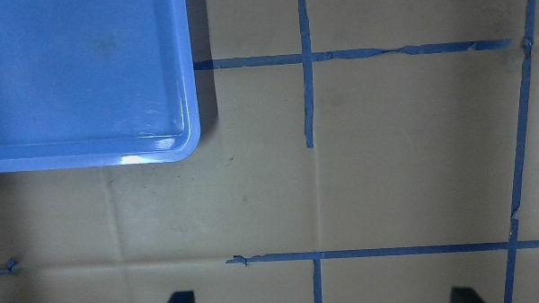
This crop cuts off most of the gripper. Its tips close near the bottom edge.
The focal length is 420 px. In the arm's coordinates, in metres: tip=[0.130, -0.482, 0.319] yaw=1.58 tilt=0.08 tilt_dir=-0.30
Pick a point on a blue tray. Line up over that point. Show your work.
Blue tray: pixel (99, 88)
Spot straight below the gripper: (307, 143)
Offset right in the image ≈ -0.234 m
Offset up in the image ≈ 0.068 m
Image right, in the arm's axes = (cos(yaw), sin(yaw)) = (cos(1.58), sin(1.58)) = (-0.009, 1.000)
Image up, in the arm's axes = (-sin(yaw), cos(yaw)) = (-1.000, -0.009)
Move = offset right * image right + offset up * image up = -0.234 * (-0.009, 1.000) + 0.068 * (-1.000, -0.009) = (-0.066, -0.235) m
Target = tip + move = (0.130, -0.482) + (-0.066, -0.235) = (0.064, -0.717) m
Distance to move = sqrt((-0.066)^2 + (-0.235)^2) = 0.244 m
Lined up before moving (within 0.02 m)? 0.244 >= 0.02, so no
